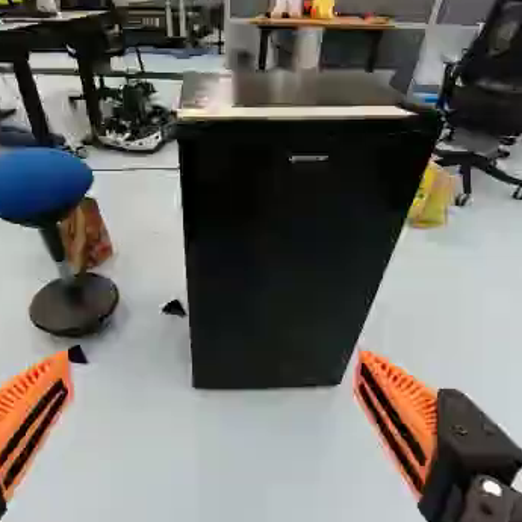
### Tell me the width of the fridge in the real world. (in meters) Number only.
0.450

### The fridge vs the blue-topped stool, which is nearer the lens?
fridge

